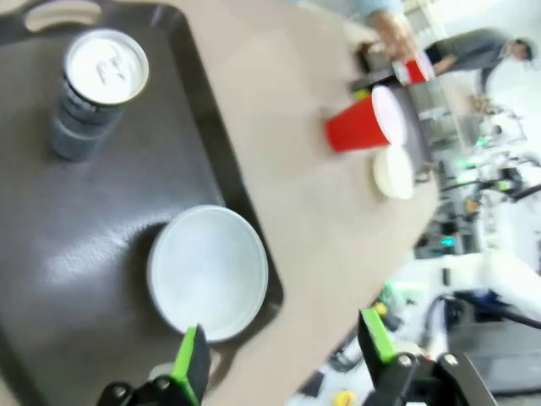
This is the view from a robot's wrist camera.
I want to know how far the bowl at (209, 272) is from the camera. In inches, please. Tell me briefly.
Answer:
Roughly 10.6 inches.
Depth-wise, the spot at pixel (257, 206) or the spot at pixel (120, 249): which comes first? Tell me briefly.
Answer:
It's the spot at pixel (120, 249).
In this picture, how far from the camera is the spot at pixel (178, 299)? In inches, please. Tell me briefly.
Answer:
About 9.5 inches.
